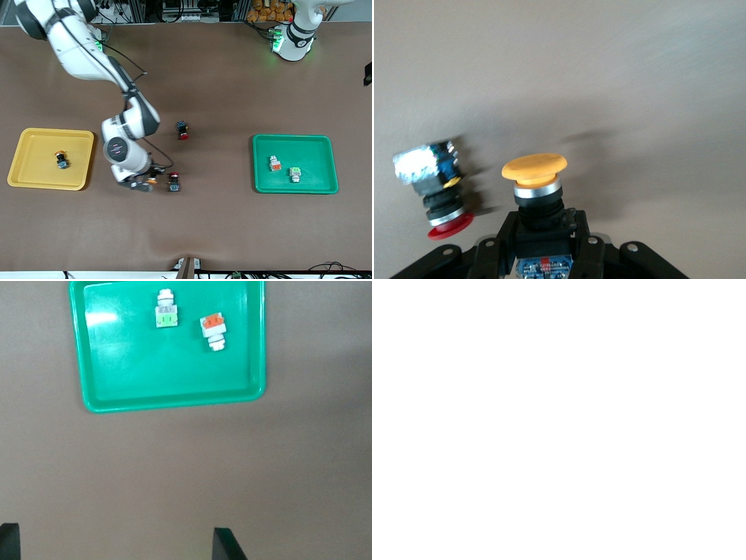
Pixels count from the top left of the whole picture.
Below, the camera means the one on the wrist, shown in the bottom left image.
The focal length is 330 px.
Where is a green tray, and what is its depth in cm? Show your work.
Location: (135, 376)
Endpoints: (76, 345), (266, 325)
Apparent span = sqrt((266 - 76)**2 + (345 - 325)**2) = 191 px
Physical span ~ 33.7 cm
Distance = focal length * physical span / apparent span = 330 * 33.7 / 191 = 58.2 cm
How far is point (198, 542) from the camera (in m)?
0.70
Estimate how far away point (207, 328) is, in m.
0.57
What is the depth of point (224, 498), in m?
0.68
